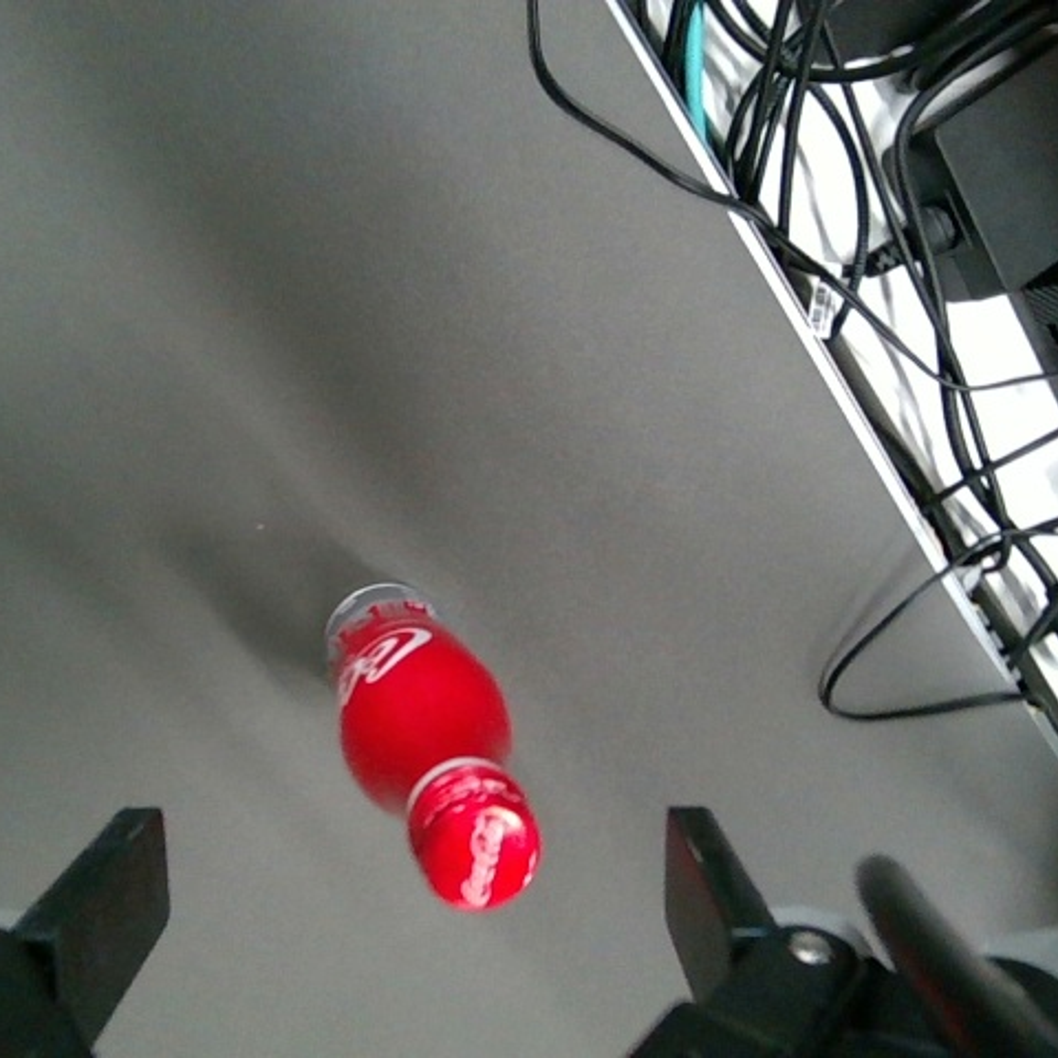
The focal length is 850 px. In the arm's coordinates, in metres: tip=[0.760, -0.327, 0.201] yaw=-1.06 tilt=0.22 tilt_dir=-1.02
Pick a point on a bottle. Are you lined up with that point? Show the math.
Bottle: pixel (424, 717)
Going straight down, the gripper lands at: (353, 670)
Error right in the picture ≈ 0.015 m
Error up in the picture ≈ -0.005 m
Picture right, in the arm's axes = (cos(yaw), sin(yaw)) = (cos(-1.06), sin(-1.06)) = (0.489, -0.872)
Picture up, in the arm's axes = (-sin(yaw), cos(yaw)) = (0.872, 0.489)
Move = error right × picture right + error up × picture up = 0.015 × (0.489, -0.872) + (-0.005) × (0.872, 0.489) = (0.003, -0.016) m
Goal = tip + move = (0.760, -0.327) + (0.003, -0.016) = (0.763, -0.343) m
Distance to move = √(0.003² + (-0.016)²) = 0.016 m
Lined up (within 0.02 m)? 0.016 < 0.02, so yes
